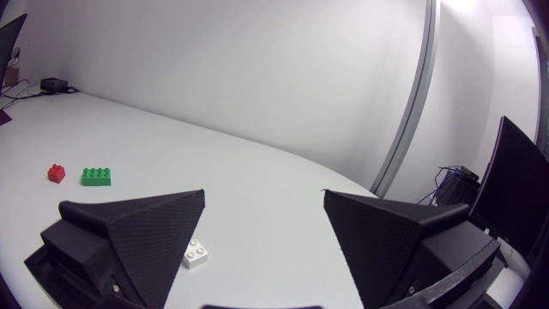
What's the straight distance from the surface at column 352, row 109 over to the surface at column 123, row 21 (millimeters)? Leave out the unit.
Answer:
1138
Which of these is closer to the viewer: the white brick at column 197, row 252 or the surface at column 261, row 19?
Answer:
white brick at column 197, row 252
Checking: how far is the surface at column 269, row 28 from my camera right now (millimeters)? Leave out the unit.
Answer:
656
dist the white brick at column 197, row 252 to the surface at column 269, row 28 (millimeters)? Leave out the unit.
Answer:
738
